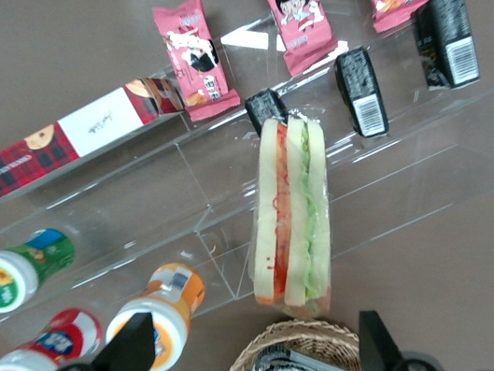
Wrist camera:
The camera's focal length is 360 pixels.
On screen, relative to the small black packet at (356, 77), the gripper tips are lower.
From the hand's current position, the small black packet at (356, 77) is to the right.
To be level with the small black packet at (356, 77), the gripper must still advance 15.6 centimeters.
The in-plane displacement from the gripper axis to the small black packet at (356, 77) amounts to 6.9 centimeters to the right and 12.8 centimeters up.
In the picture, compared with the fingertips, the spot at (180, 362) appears lower.
